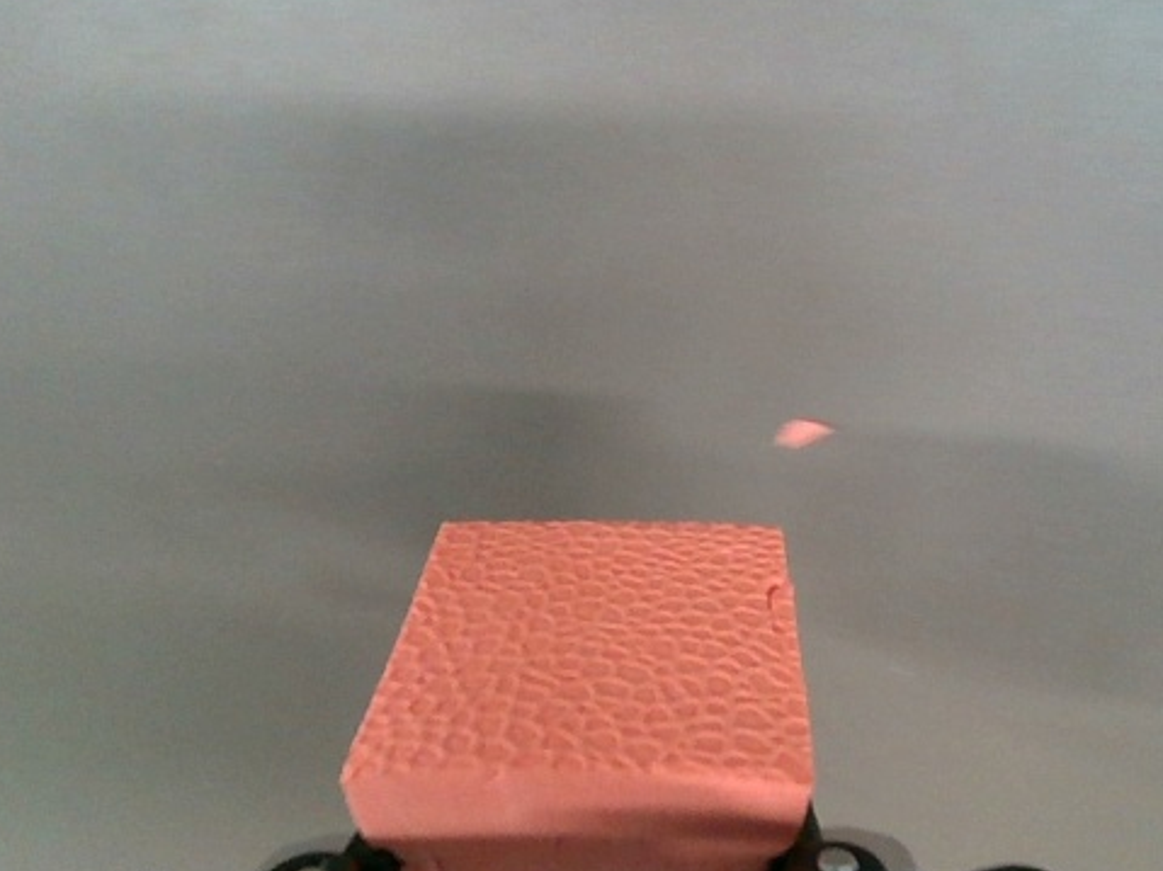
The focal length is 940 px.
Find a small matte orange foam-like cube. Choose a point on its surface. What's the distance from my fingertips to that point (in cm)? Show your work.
Where the fingertips would meet: pixel (604, 780), depth ≈ 16.4 cm
Small matte orange foam-like cube: pixel (581, 755), depth ≈ 11.8 cm
Ahead = object depth - fingertip depth = 11.8 - 16.4 = -4.6 cm
Right of the fingertips ≈ 0.0 cm
Down from the fingertips ≈ -2.0 cm
Total distance = √(ahead² + right² + down²) = √((-4.6)² + 0.0² + (-2.0)²) = 5.0 cm
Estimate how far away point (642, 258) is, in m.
0.26
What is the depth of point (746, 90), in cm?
24.0
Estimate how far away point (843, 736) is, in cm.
30.2
